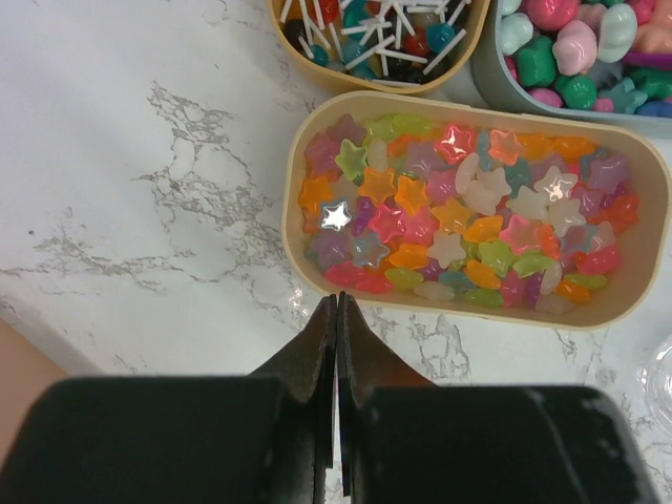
Q1. Roughly how much farther back than the cream oval tray near column 297, row 168 is pixel column 644, row 377?
A1. Roughly 4.4 centimetres.

Q2. what's the real distance pixel column 38, row 247 to the cream oval tray near column 297, row 168
A2. Roughly 16.5 centimetres.

Q3. Camera distance of pixel column 207, row 25?
A3. Roughly 22.9 centimetres.

